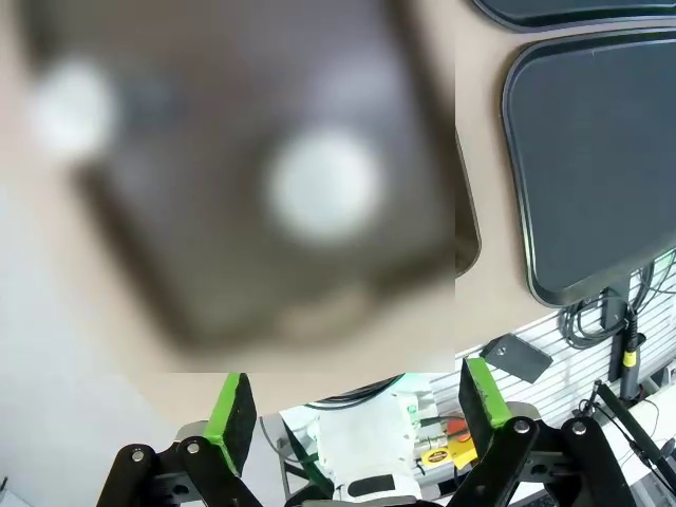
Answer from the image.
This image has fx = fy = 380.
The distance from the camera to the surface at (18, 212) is 27.4 centimeters.
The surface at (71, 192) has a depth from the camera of 27.3 centimeters.
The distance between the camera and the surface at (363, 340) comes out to 36.7 centimeters.
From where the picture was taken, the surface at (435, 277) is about 33.3 centimeters away.
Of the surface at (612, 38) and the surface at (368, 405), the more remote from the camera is the surface at (368, 405).
